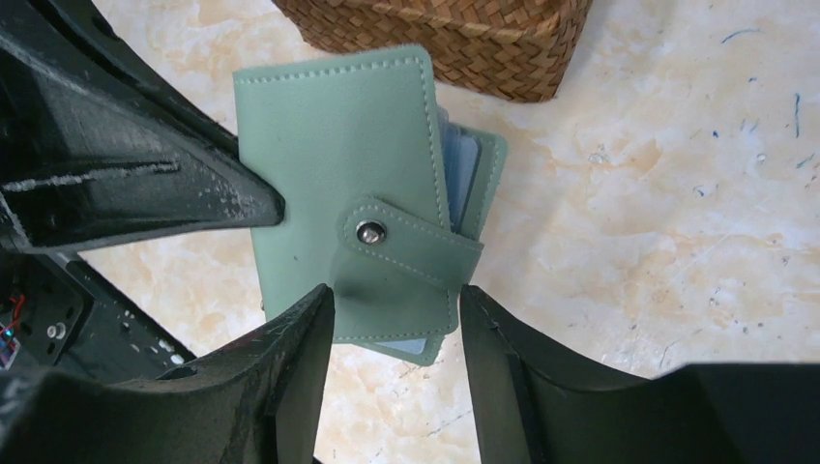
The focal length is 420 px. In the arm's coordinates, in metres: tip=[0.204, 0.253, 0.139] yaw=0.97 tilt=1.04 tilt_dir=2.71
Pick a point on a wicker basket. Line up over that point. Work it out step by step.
Wicker basket: at (499, 43)
Spot straight below the gripper: (400, 292)
Gap right in the image ≈ 0.036 m
Gap up in the image ≈ 0.121 m
Image right, in the arm's axes = (cos(yaw), sin(yaw)) = (cos(0.97), sin(0.97)) = (0.565, 0.825)
Image up, in the arm's axes = (-sin(yaw), cos(yaw)) = (-0.825, 0.565)
Move = gap right × image right + gap up × image up = 0.036 × (0.565, 0.825) + 0.121 × (-0.825, 0.565) = (-0.079, 0.098) m
Target = tip + move = (0.204, 0.253) + (-0.079, 0.098) = (0.125, 0.351) m
Distance to move = √((-0.079)² + 0.098²) = 0.126 m
Lined up already (within 0.02 m)? 0.126 ≥ 0.02, so no
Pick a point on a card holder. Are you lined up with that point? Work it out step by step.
Card holder: at (336, 115)
Spot straight below the gripper: (400, 292)
Gap right in the image ≈ -0.006 m
Gap up in the image ≈ 0.050 m
Image right, in the arm's axes = (cos(yaw), sin(yaw)) = (cos(0.97), sin(0.97)) = (0.565, 0.825)
Image up, in the arm's axes = (-sin(yaw), cos(yaw)) = (-0.825, 0.565)
Move = gap right × image right + gap up × image up = -0.006 × (0.565, 0.825) + 0.050 × (-0.825, 0.565) = (-0.045, 0.023) m
Target = tip + move = (0.204, 0.253) + (-0.045, 0.023) = (0.159, 0.276) m
Distance to move = √((-0.045)² + 0.023²) = 0.051 m
Lined up (within 0.02 m)? 0.051 ≥ 0.02, so no
